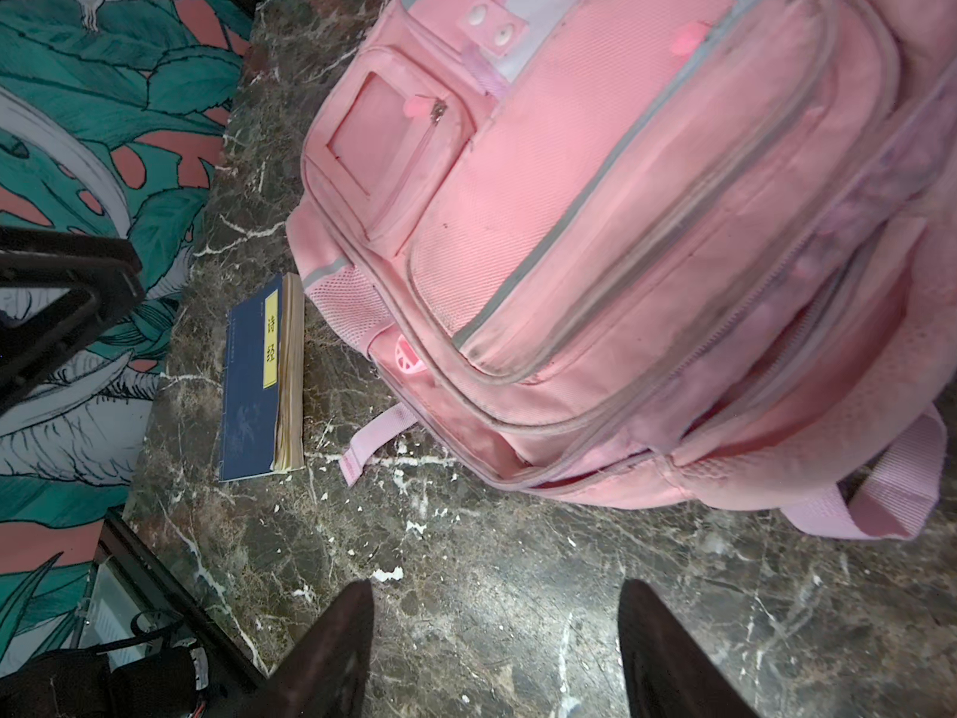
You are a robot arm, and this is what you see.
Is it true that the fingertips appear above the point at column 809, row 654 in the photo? yes
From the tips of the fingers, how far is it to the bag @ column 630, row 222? 166 mm
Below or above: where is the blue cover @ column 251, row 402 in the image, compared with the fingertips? above
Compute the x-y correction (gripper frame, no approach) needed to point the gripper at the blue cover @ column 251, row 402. left 247 mm and down 127 mm
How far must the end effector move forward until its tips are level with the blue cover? 302 mm
